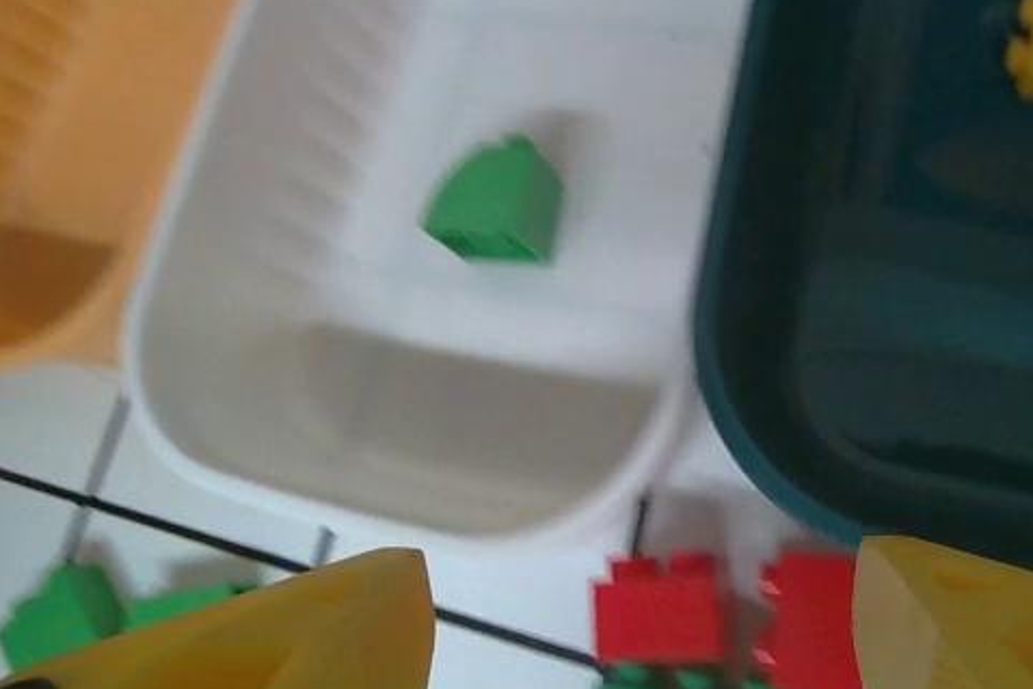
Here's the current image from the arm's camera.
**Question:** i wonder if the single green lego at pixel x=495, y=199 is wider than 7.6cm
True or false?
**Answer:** false

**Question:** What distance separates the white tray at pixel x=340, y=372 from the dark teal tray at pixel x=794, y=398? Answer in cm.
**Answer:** 15.0

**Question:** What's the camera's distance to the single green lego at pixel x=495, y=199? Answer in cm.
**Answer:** 25.3

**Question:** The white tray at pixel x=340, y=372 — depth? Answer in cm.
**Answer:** 28.5

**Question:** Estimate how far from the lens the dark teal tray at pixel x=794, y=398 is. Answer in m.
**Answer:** 0.236

